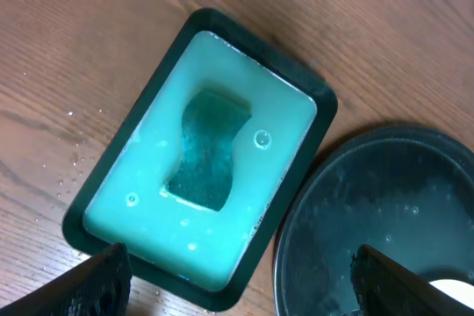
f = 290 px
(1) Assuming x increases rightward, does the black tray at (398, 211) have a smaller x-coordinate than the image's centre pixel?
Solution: no
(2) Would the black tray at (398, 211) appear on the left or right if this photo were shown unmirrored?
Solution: right
